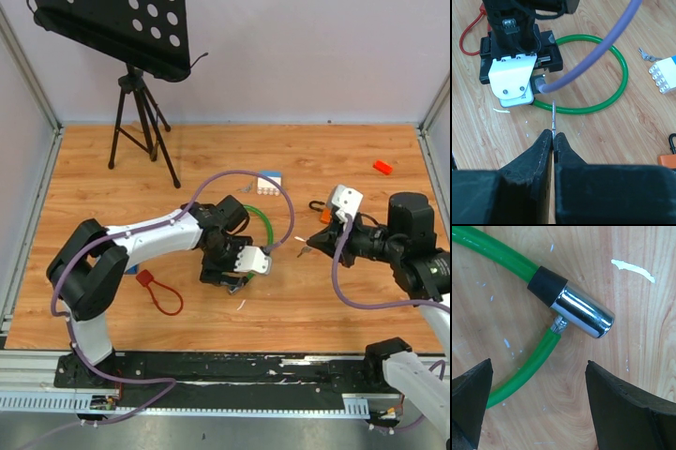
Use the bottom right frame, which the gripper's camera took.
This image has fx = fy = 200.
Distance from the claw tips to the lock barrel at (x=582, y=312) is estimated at 2.0 inches.
